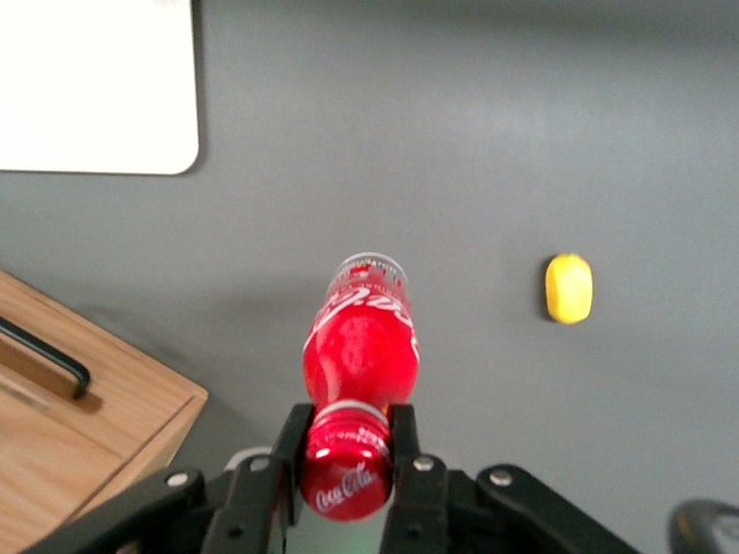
Compare pixel x=135, y=474 with pixel x=476, y=64: which one is closer to the camera? Reply in plain English. Answer: In this photo, of pixel x=135, y=474 and pixel x=476, y=64, the one closer to the camera is pixel x=135, y=474.
Guess how far pixel x=87, y=307 is from the lens. Reply in plain English. Answer: From where the picture was taken, pixel x=87, y=307 is about 572mm away.
How far is pixel x=334, y=163 away from pixel x=135, y=474? Reply in plain English. Answer: Pixel x=334, y=163 and pixel x=135, y=474 are 384mm apart.
Tell me by how much pixel x=334, y=163 is farther from the camera than pixel x=378, y=411. Reply in plain English. Answer: Along the optical axis, pixel x=334, y=163 is offset behind pixel x=378, y=411 by 381mm.
What depth does the camera see pixel x=412, y=214 at? Reply in plain English. Answer: The z-distance from the camera to pixel x=412, y=214 is 535mm.
Kindly provide the distance between pixel x=412, y=214 and pixel x=87, y=307. Reply in plain English. Answer: The distance of pixel x=412, y=214 from pixel x=87, y=307 is about 436mm.
